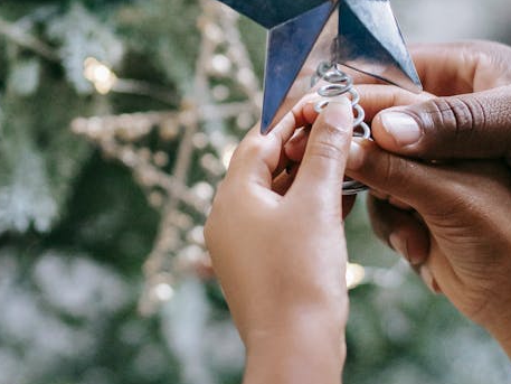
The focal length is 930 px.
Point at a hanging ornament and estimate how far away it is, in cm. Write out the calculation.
Location: (185, 150)
Endpoints: (142, 309), (223, 15)
Size in the image = sqrt((223 - 142)^2 + (309 - 15)^2) = 305 px
Real size ≈ 19.3 cm
Depth = focal length * real size / size in the image = 930 * 19.3 / 305 = 58.8 cm
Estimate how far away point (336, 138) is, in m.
0.437
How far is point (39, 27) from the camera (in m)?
0.595
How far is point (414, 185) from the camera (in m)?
0.471
